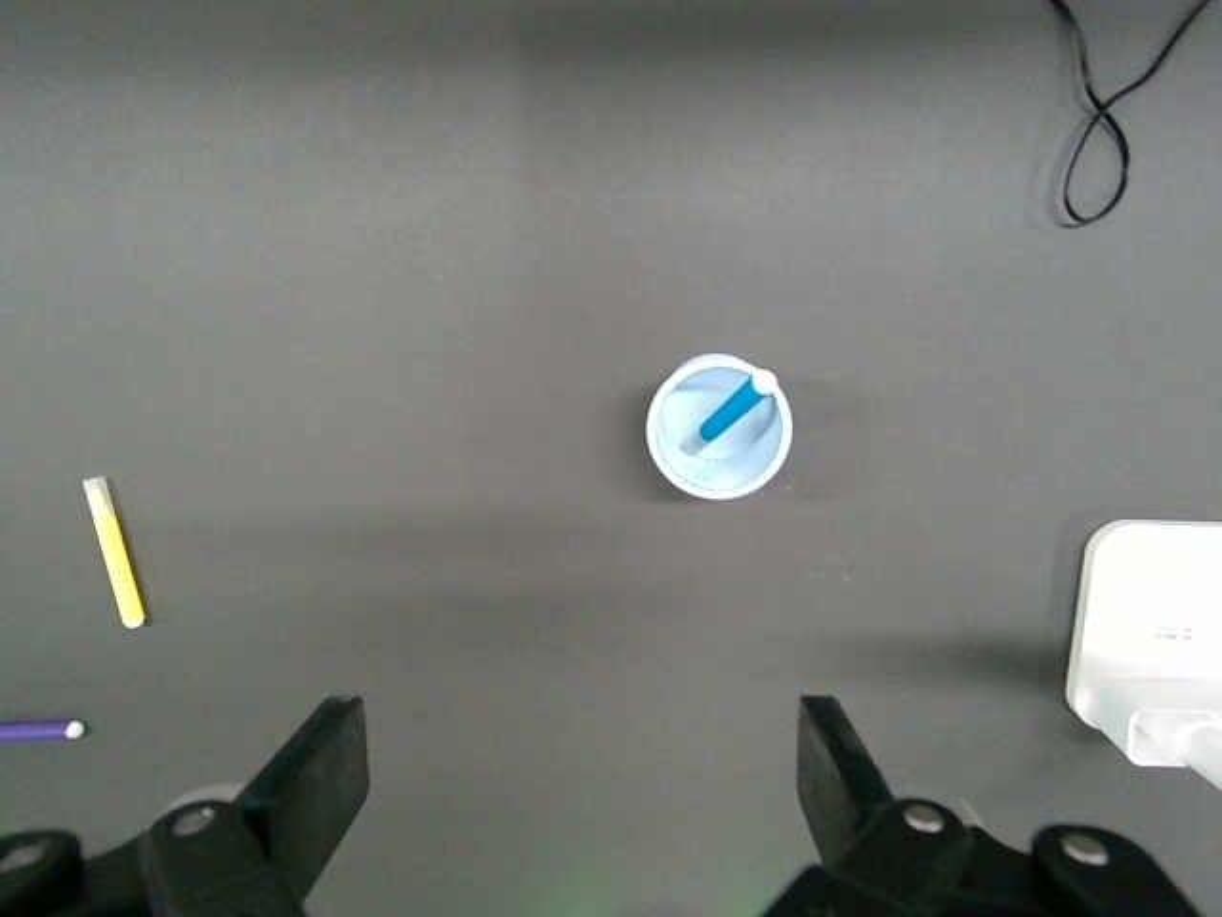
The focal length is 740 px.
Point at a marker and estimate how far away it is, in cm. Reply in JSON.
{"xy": [117, 558], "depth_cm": 61.8}
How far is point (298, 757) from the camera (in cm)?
12.3
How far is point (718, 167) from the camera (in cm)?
52.5
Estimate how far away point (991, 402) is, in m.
0.544
